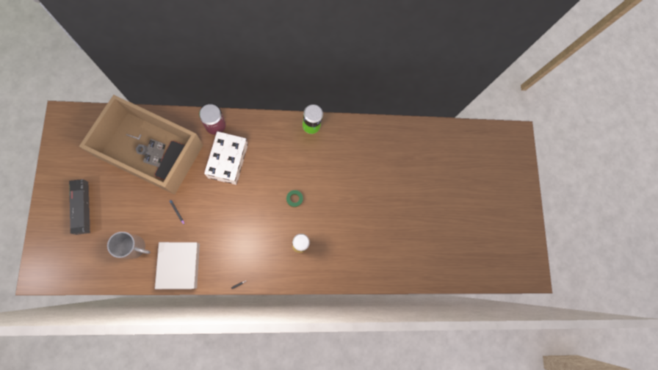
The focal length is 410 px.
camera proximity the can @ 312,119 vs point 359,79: can @ 312,119
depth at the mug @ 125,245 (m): 1.34
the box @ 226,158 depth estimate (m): 1.38
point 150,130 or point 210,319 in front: point 210,319
